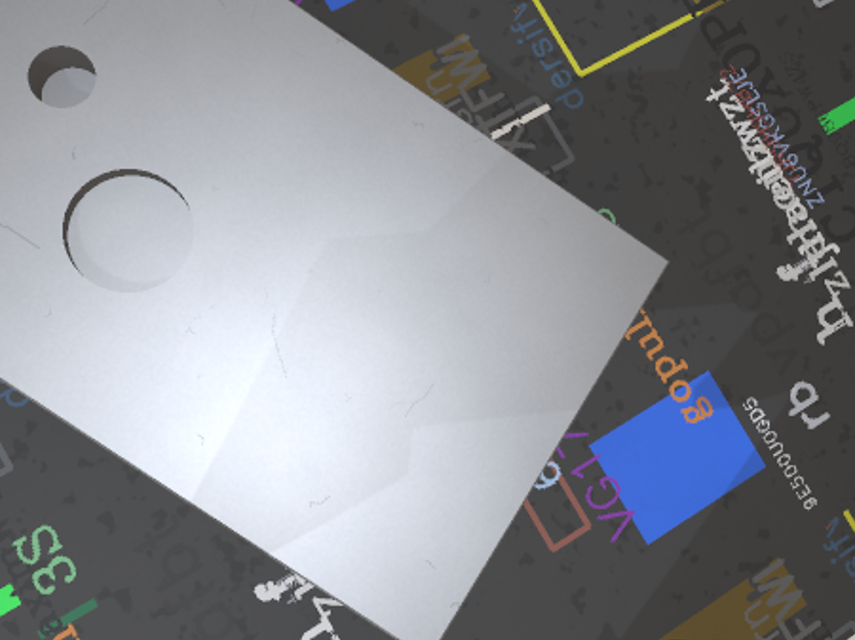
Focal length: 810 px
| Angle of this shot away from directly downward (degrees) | 14 degrees |
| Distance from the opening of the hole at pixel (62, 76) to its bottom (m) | 0.01 metres |
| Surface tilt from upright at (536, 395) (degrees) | 90 degrees |
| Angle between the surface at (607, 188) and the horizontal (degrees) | 0 degrees |
